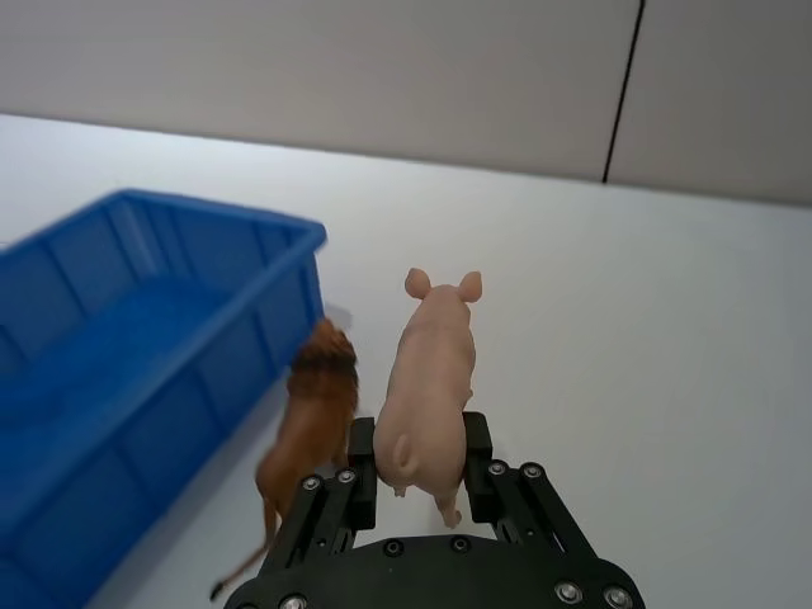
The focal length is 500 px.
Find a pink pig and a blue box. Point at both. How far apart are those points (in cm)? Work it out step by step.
Pink pig: at (419, 440), depth ≈ 15.4 cm
Blue box: at (156, 310), depth ≈ 36.1 cm
Difference across the image ≈ 18.8 cm
Depth difference = 36.1 − 15.4 = 20.7 cm
Distance = √(difference across the image² + depth difference²) = √(18.8² + 20.7²) = 28.0 cm
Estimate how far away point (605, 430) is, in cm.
26.9
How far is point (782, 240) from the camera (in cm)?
40.2
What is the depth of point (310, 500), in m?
0.14
